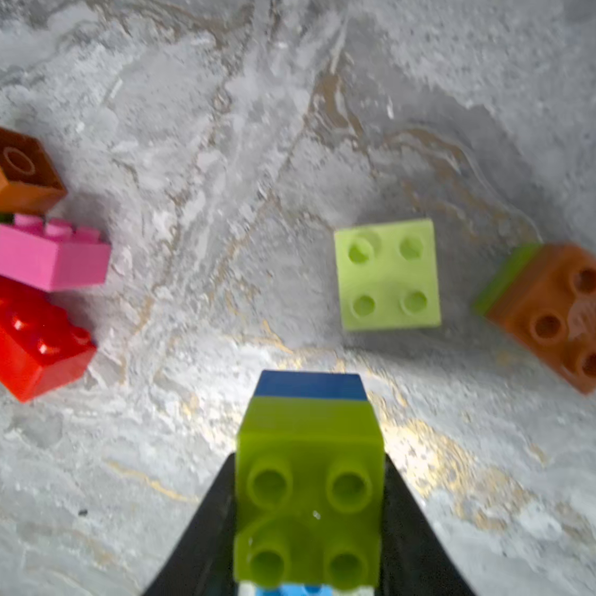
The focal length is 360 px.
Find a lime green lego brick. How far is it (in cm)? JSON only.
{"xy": [388, 283], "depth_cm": 11.5}
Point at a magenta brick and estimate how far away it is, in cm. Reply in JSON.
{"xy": [55, 256], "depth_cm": 14.6}
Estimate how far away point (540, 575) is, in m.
0.148
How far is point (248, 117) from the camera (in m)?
0.160
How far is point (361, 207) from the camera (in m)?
0.154
